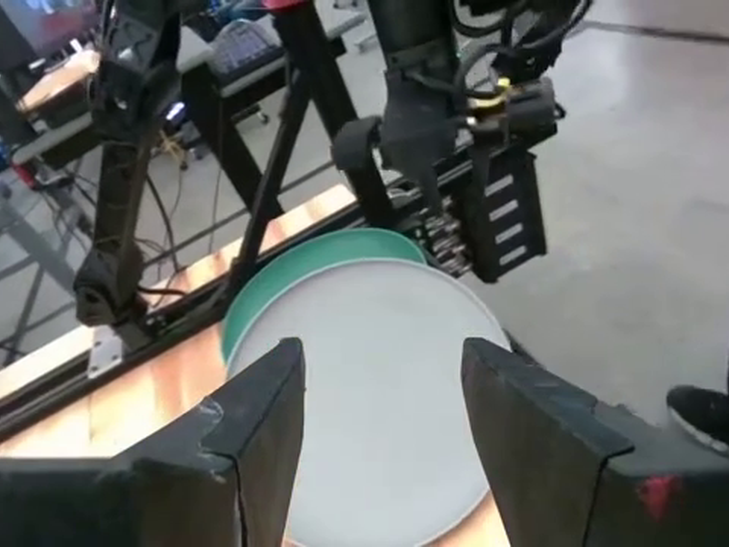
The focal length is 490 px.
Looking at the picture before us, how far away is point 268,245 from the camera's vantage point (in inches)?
28.83

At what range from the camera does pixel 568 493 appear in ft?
0.219

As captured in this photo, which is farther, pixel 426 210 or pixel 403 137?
pixel 426 210

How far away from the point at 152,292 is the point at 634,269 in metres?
1.339

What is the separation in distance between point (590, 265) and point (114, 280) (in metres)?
1.376

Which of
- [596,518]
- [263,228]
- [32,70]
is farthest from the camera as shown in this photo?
[32,70]

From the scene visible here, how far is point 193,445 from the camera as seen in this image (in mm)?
60

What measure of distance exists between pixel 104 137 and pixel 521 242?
1.883 feet

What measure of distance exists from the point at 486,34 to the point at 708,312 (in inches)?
48.81

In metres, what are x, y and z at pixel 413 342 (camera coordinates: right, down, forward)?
(0.047, 0.067, 0.476)

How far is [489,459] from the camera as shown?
3.62 inches

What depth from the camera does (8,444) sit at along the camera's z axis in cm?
62.2

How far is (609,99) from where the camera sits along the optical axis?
7.209 ft

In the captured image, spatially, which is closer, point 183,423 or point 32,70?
point 183,423

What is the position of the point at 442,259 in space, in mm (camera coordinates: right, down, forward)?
(113, -21, 722)

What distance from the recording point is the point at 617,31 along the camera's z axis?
2.671m

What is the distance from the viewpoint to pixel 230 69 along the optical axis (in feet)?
3.394

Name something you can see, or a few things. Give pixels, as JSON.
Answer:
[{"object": "grey plate", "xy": [371, 386]}]
